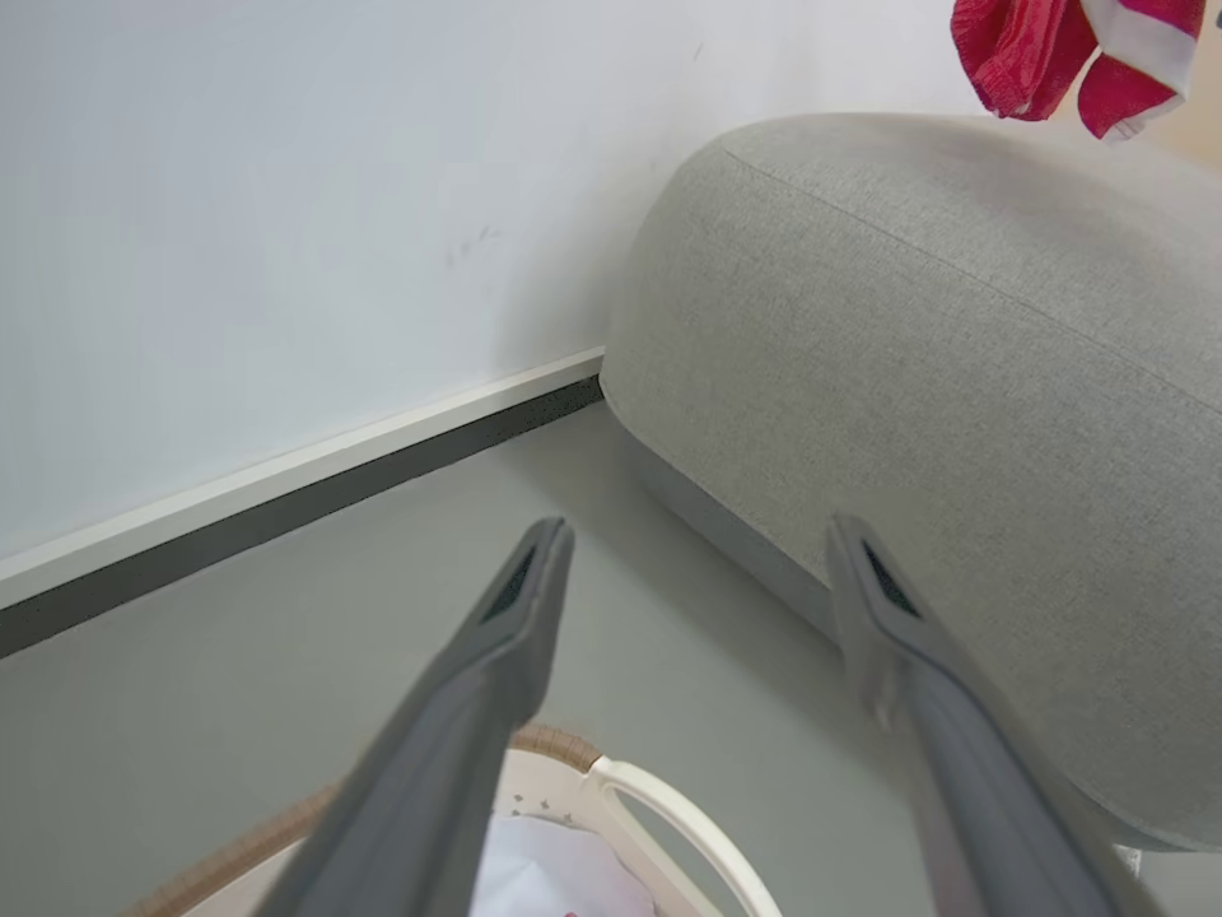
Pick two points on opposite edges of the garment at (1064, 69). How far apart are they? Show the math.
True span ≈ 12.3 cm
Endpoints: (965, 69), (1189, 69)
Span in the image = 1189 - 965 = 224 px
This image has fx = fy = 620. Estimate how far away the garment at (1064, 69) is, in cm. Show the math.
Distance = focal length × true span / span in the image = 620 × 12.3 / 224 = 34.0 cm
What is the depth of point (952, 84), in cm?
92.5
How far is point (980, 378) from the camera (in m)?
0.328
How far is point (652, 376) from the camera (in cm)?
46.5
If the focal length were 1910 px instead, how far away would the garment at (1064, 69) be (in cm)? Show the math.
Distance = focal length × true span / span in the image = 1910 × 12.3 / 224 = 104.9 cm
